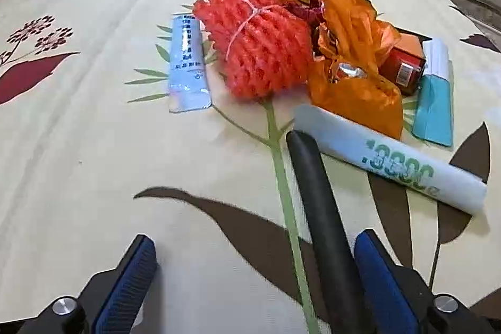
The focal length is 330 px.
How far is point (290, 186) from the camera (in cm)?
14.0
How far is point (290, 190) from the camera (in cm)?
13.9
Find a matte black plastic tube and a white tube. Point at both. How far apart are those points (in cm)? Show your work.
Matte black plastic tube: at (336, 267), depth ≈ 10.8 cm
White tube: at (339, 138), depth ≈ 13.8 cm
Gap in the image plane ≈ 4.8 cm
Depth gap = 13.8 − 10.8 = 3.0 cm
Distance = √(gap in the image plane² + depth gap²) = √(4.8² + 3.0²) = 5.7 cm
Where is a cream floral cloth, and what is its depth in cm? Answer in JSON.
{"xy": [6, 169], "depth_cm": 14.6}
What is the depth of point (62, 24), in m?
0.26
